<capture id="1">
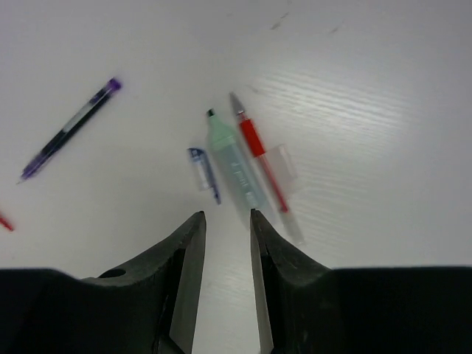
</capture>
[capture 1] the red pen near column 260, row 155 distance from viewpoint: 9.1 inches
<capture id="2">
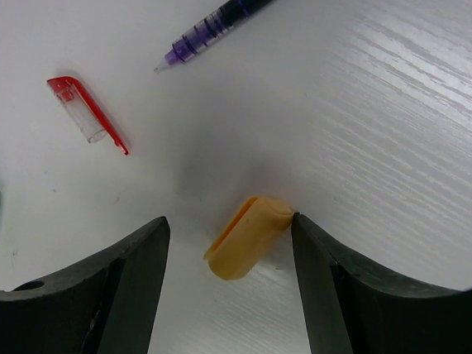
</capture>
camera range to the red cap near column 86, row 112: 6.3 inches
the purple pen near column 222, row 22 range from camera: 5.3 inches
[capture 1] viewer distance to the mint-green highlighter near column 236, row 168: 9.1 inches
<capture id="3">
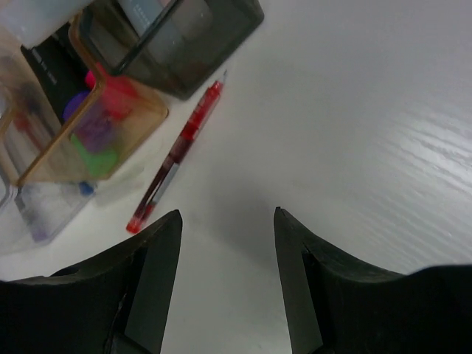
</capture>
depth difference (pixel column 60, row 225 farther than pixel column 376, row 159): 2.9 inches
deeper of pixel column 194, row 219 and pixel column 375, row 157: pixel column 194, row 219
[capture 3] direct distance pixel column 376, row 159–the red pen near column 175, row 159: 4.7 inches
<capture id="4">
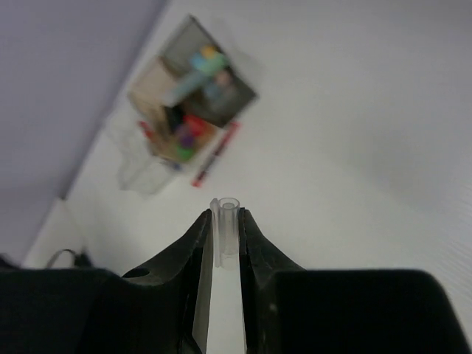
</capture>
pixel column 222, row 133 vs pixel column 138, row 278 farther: pixel column 222, row 133
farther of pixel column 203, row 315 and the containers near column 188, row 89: the containers near column 188, row 89
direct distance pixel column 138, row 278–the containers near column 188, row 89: 15.3 inches
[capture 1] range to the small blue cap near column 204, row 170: 9.4 inches
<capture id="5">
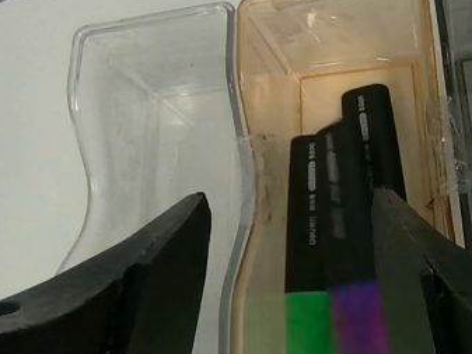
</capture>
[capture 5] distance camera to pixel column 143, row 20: 9.8 inches
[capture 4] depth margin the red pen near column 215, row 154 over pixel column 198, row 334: 13.6 inches
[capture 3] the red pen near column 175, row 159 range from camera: 7.4 inches
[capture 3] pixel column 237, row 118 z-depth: 7.1 inches
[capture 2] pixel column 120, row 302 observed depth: 3.5 inches
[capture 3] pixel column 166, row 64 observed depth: 6.0 inches
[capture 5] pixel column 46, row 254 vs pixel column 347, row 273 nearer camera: pixel column 347, row 273
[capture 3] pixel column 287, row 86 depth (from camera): 6.7 inches
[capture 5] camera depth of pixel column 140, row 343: 3.6 inches
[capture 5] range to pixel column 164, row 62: 11.1 inches
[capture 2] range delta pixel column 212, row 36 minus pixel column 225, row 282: -1.1 inches
